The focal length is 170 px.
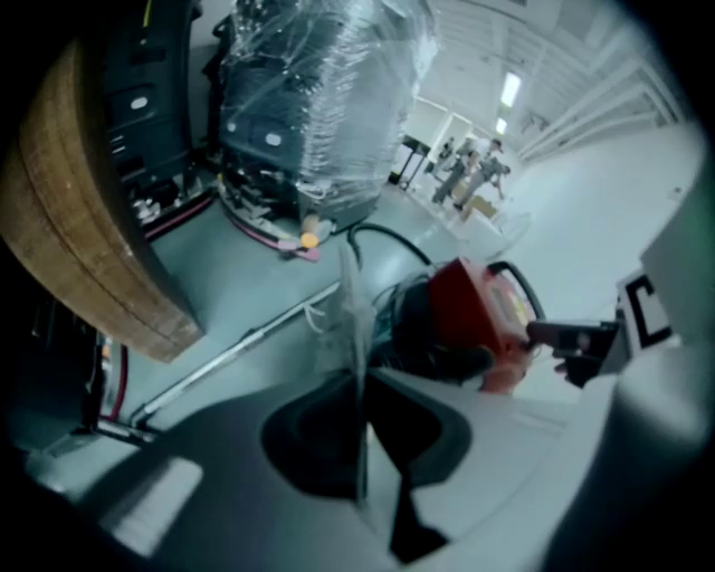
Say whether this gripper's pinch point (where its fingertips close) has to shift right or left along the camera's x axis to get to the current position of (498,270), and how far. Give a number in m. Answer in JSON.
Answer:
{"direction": "right", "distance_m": 0.208}

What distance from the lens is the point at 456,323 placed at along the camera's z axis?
6.53 inches

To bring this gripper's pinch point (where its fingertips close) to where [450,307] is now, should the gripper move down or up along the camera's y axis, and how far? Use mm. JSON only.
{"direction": "up", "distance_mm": 29}

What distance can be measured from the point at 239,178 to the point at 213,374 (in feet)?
2.32

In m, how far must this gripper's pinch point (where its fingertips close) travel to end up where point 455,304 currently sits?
0.12

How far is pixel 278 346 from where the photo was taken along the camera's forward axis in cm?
43.0

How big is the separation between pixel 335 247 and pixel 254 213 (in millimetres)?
369

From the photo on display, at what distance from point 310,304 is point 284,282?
0.439ft

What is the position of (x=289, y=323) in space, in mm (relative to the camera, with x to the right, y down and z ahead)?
(-209, 111, 478)

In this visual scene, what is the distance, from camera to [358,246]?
787 mm

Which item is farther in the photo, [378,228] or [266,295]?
[378,228]

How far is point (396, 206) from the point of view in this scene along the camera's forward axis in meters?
1.32

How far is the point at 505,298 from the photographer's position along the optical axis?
0.639 ft

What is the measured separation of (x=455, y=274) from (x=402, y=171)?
1.98 m

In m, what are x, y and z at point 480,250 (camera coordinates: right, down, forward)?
(1.819, -0.538, 2.171)

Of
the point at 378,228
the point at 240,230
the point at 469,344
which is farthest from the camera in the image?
the point at 378,228

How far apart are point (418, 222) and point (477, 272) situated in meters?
1.26

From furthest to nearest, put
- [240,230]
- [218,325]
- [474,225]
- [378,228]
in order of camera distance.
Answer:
[474,225], [378,228], [240,230], [218,325]

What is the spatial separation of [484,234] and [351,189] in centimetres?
234.7

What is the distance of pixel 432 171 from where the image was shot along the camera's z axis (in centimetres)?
439.6

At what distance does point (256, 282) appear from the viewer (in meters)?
0.52

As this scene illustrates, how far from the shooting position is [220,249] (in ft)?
1.73

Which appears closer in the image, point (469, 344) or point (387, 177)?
point (469, 344)

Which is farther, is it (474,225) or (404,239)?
(474,225)

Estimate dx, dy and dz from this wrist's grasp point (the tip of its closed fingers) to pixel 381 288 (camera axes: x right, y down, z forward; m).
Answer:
(0.085, -0.044, 0.590)

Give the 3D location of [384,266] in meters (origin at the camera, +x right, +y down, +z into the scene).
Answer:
(0.122, -0.097, 0.797)

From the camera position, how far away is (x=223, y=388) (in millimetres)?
317
